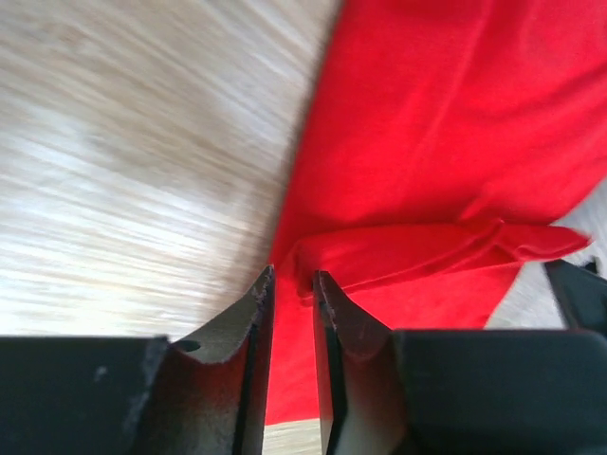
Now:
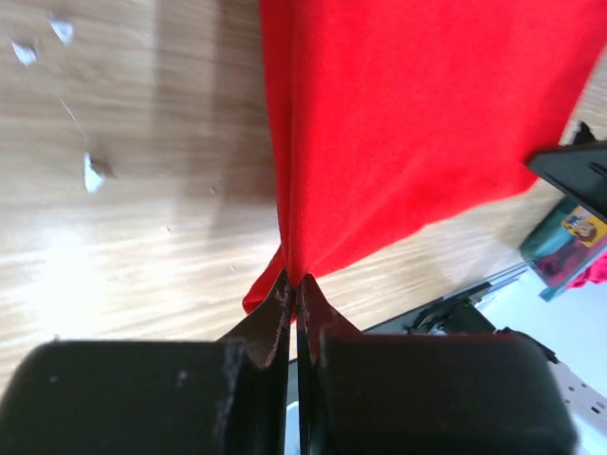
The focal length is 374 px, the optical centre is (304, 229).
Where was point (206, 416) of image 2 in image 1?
on the gripper
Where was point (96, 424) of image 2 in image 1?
on the gripper
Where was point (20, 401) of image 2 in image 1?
on the gripper
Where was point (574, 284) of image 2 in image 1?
out of view
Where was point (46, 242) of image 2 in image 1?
out of view
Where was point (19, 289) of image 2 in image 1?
out of view
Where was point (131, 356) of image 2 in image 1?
on the gripper
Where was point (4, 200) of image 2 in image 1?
out of view
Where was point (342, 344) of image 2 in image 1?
on the gripper
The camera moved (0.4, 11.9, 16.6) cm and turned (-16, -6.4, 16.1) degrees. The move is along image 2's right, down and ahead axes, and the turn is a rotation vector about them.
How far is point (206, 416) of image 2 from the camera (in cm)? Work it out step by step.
Match in image 1: it moves with the camera, so can't triangulate
Estimated depth ≈ 3.0 cm
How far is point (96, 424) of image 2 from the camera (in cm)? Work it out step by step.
Match in image 1: it moves with the camera, so can't triangulate
Estimated depth ≈ 2.9 cm
